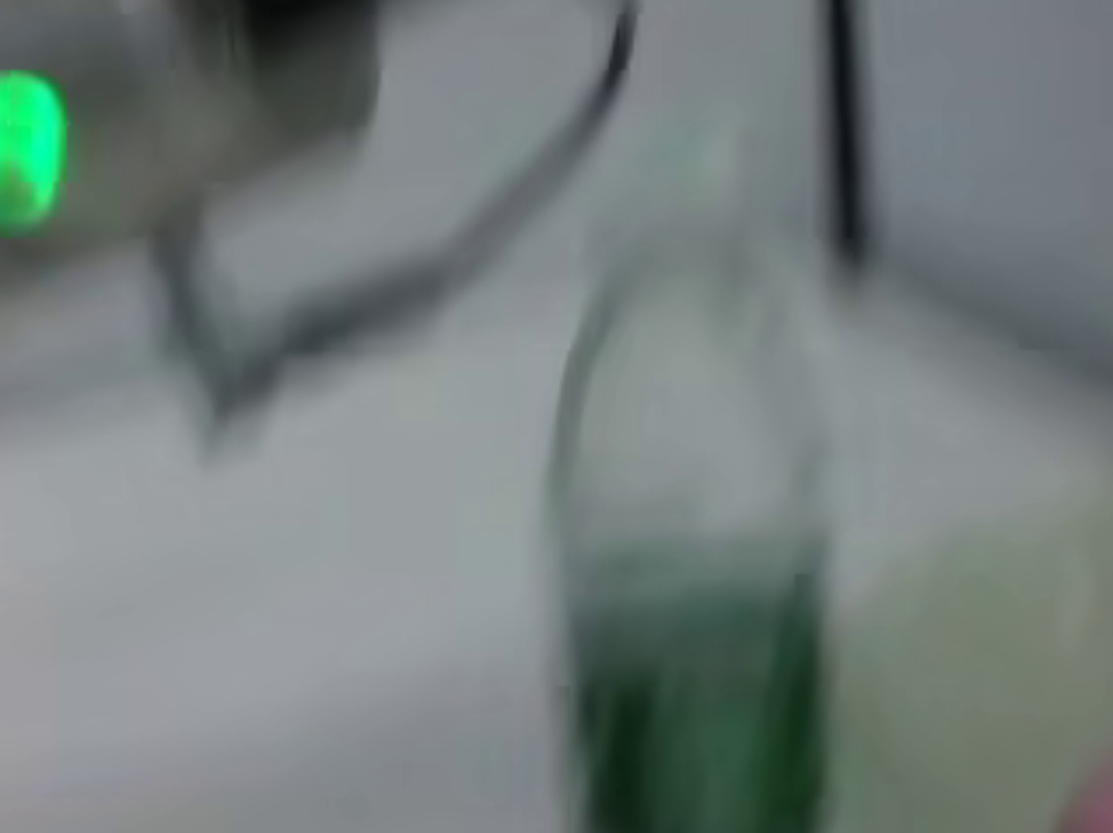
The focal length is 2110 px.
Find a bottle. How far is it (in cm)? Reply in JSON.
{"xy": [691, 449], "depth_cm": 43.0}
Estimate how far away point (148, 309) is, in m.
0.854
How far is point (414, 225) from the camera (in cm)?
88.2
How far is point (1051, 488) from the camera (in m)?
0.688
